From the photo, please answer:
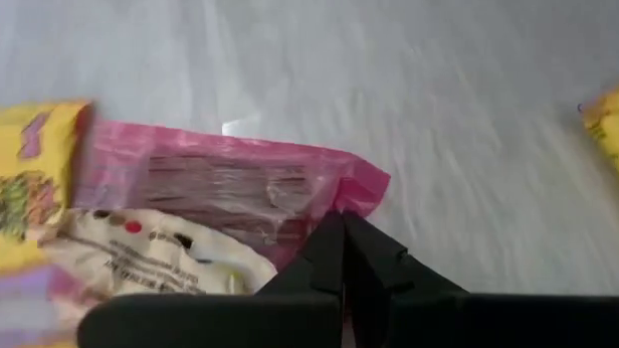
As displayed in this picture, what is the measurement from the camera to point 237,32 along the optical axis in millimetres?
147

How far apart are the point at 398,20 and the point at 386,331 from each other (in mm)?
133

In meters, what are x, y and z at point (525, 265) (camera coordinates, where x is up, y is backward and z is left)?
(-0.030, -0.105, -0.071)

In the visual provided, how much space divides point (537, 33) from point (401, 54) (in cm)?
6.2

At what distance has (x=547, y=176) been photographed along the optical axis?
11.6cm

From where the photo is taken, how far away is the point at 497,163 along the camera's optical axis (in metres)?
0.119

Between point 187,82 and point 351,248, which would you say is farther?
point 187,82

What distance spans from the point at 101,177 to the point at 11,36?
9.3cm

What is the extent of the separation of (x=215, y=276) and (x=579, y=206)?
0.408ft

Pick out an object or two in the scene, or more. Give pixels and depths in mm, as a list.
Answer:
- pink packet (225,187): 115 mm
- yellow packet (29,177): 114 mm

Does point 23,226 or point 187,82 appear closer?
point 23,226

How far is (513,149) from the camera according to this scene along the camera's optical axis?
121 millimetres

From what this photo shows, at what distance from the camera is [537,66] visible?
135 mm

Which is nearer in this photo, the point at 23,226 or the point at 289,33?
the point at 23,226

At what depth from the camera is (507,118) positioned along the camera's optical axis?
12.6cm

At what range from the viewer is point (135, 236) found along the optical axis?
0.335 ft

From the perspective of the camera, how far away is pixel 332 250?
7.6 cm

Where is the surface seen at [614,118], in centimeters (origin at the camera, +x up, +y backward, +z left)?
(2.0, -11.2, -10.7)
